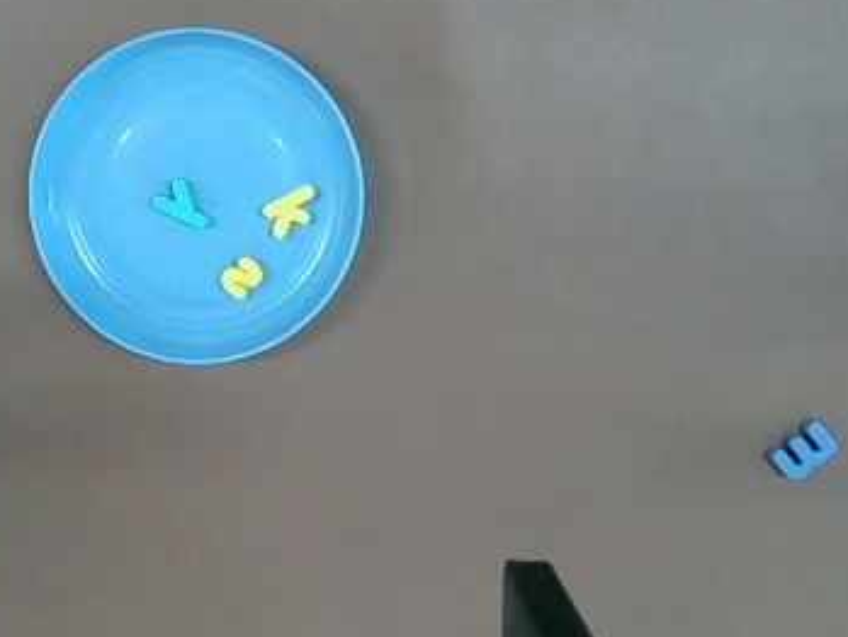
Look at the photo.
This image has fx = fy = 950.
Depth-wise, along the approach, the blue plate located at 198,166 lies in front of the fingers by 41.2 cm.
Relative to where the gripper currently aims, the blue plate located at 198,166 lies 4.6 cm left and 6.3 cm up.
